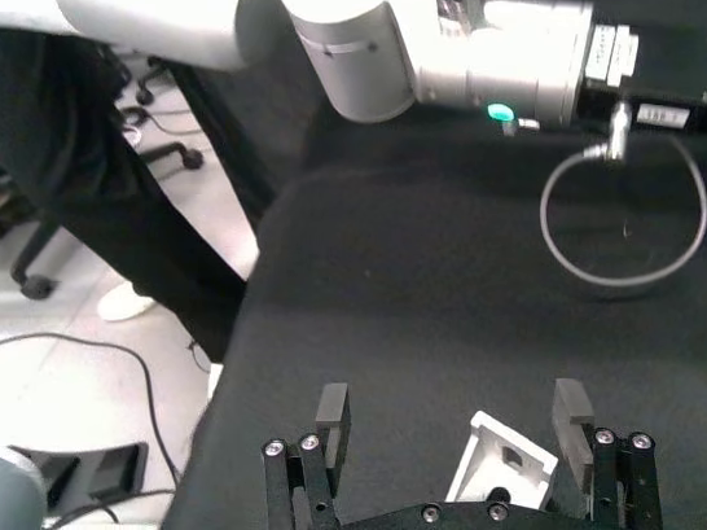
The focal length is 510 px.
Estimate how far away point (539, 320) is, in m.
0.277
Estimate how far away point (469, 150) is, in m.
0.391
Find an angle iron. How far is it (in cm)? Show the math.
Position in the image: (503, 463)
Edges: (462, 455), (549, 484)
Size in the image = √((549 − 462)² + (484 − 455)²) = 92 px
Physical size ≈ 3.5 cm
Depth = focal length × physical size ÷ size in the image = 510 × 3.5 ÷ 92 = 19.4 cm
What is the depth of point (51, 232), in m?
1.386
